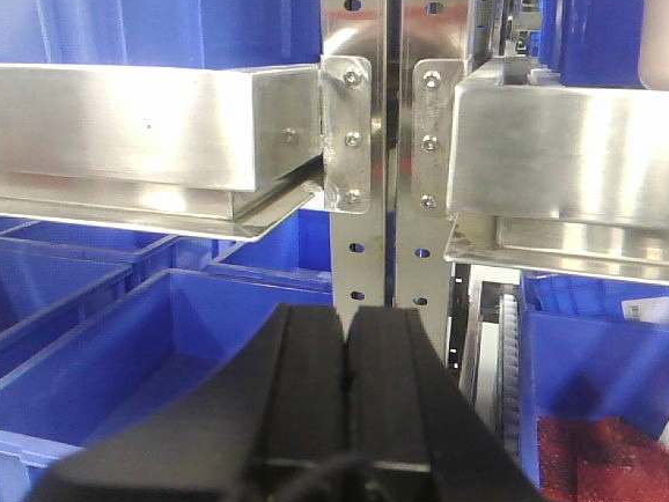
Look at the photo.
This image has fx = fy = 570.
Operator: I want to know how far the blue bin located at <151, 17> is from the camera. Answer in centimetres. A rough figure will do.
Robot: 40 centimetres
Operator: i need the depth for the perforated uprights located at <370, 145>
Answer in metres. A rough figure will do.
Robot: 0.44 metres
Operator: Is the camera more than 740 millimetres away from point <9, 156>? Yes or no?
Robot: no
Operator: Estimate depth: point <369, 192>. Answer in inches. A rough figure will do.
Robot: 18 inches
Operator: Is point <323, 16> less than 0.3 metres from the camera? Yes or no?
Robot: no
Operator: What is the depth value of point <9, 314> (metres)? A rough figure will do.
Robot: 1.22 metres
